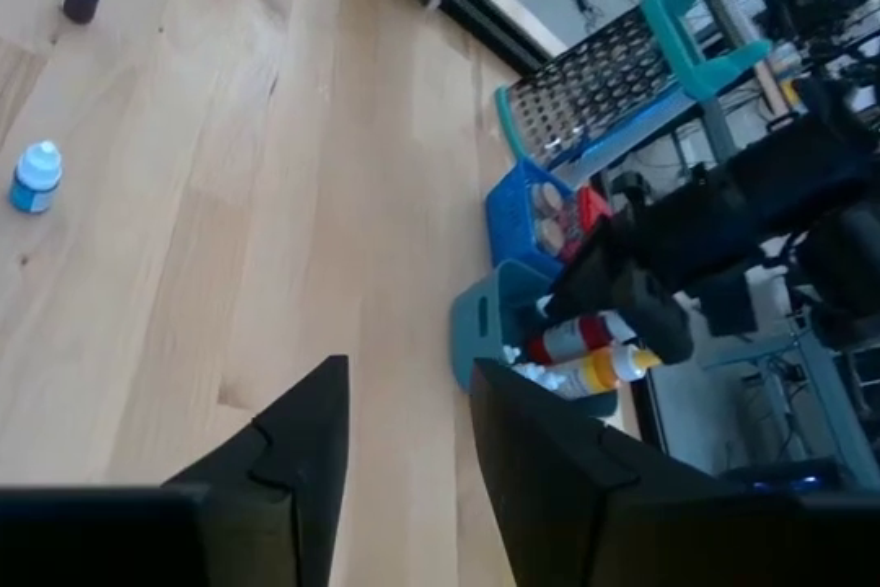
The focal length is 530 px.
The lateral move that lines the hand up with the blue bottle at (39, 165) is 0.162 meters to the left.
The gripper-frame vertical offset from the gripper line to the blue bottle at (39, 165) comes out to 0.024 meters up.
